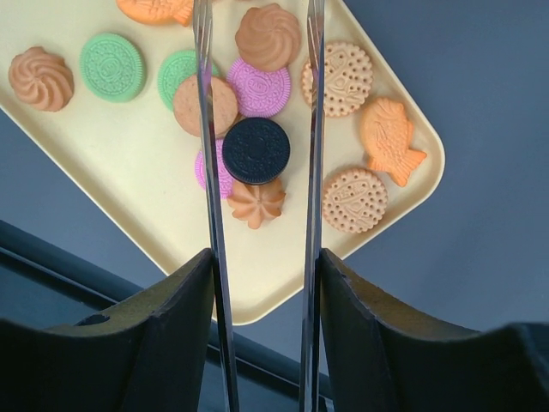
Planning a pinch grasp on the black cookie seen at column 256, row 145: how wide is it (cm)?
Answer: 4.5 centimeters
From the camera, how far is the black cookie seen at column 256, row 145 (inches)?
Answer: 8.9 inches
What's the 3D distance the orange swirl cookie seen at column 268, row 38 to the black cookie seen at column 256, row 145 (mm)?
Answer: 67 millimeters
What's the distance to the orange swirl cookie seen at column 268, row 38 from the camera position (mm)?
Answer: 209 millimeters
